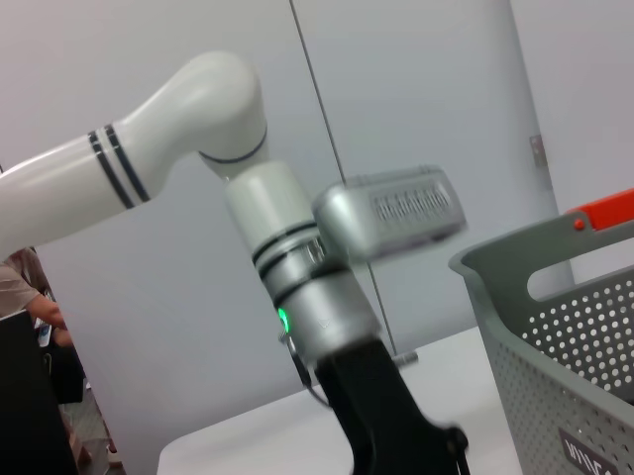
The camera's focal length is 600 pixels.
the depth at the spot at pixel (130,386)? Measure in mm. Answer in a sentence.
The spot at pixel (130,386) is at a depth of 830 millimeters.
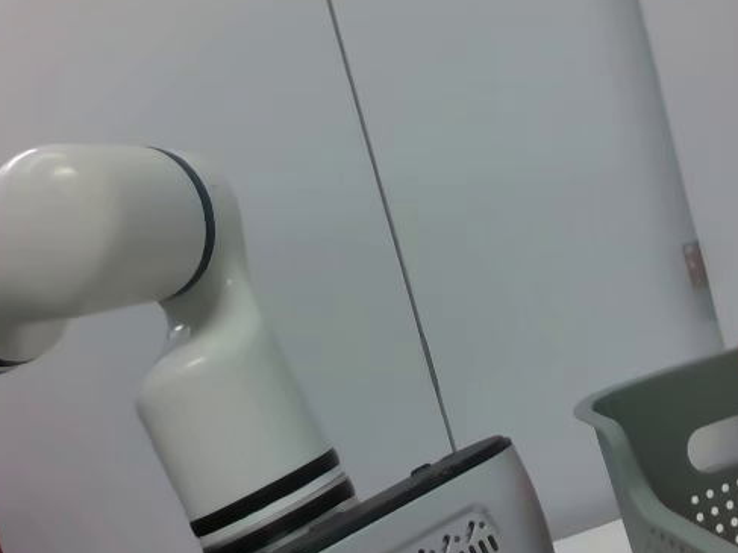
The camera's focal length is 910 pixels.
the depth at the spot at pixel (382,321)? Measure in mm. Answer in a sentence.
The spot at pixel (382,321) is at a depth of 819 millimeters.
